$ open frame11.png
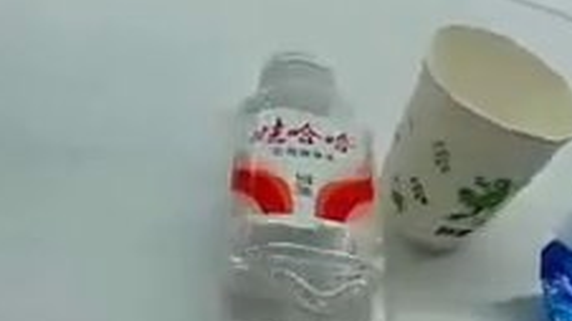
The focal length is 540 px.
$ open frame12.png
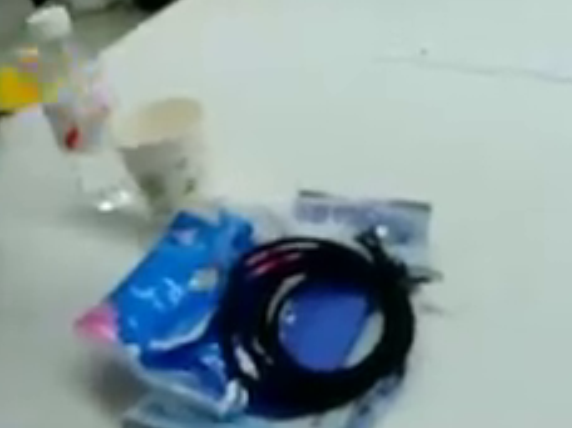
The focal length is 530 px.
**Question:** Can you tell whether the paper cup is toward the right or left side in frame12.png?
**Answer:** left

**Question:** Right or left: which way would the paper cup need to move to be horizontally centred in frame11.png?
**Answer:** left

